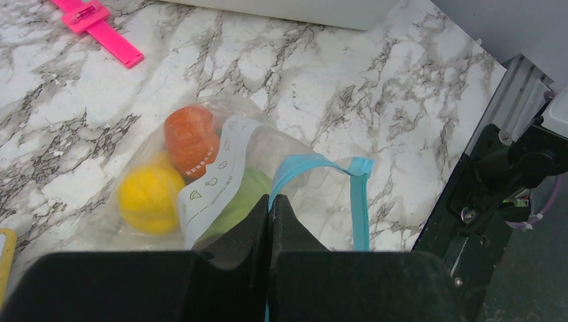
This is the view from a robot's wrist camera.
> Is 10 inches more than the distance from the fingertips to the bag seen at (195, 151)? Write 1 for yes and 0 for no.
1
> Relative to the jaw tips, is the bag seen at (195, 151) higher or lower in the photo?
higher
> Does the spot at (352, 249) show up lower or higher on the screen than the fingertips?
lower
